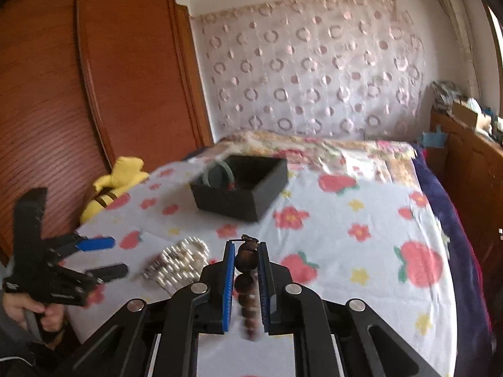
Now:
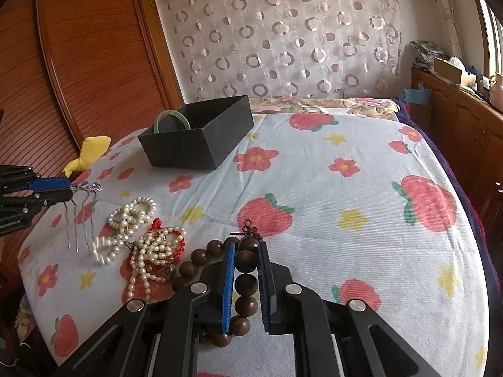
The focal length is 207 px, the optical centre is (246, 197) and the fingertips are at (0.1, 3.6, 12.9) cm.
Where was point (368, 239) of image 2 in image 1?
[369, 291]
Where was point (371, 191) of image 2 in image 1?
[376, 254]
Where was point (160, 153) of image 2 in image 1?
[209, 202]
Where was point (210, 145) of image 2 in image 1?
[256, 205]
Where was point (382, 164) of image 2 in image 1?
[389, 230]
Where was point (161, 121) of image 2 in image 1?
[211, 171]
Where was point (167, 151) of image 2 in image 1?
[216, 202]
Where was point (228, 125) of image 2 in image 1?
[271, 187]
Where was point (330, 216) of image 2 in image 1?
[344, 273]
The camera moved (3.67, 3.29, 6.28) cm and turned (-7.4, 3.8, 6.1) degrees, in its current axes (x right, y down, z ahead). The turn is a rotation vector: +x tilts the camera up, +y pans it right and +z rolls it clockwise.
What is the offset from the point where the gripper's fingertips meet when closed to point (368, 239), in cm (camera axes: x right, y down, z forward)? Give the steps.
Match in image 1: (369, 291)
Lens distortion: too large to triangulate
Estimated depth ≈ 14.0 cm
Right of the camera ≈ 9.6 cm
Down from the camera ≈ 3.3 cm
Offset = (right, down, depth) - fingertips = (9.6, 3.3, 14.0) - (0.1, 3.6, 12.9) = (9.5, -0.3, 1.1) cm
If I closed now, would that point be between the fingertips? no
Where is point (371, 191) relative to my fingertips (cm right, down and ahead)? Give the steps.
Match in image 1: (376, 254)
Lens distortion: too large to triangulate
Estimated depth ≈ 17.5 cm
Right of the camera ≈ 12.2 cm
Down from the camera ≈ -0.6 cm
Offset = (right, down, depth) - fingertips = (12.2, -0.6, 17.5) - (0.1, 3.6, 12.9) = (12.1, -4.2, 4.6) cm
If I closed now, would that point be between the fingertips? no
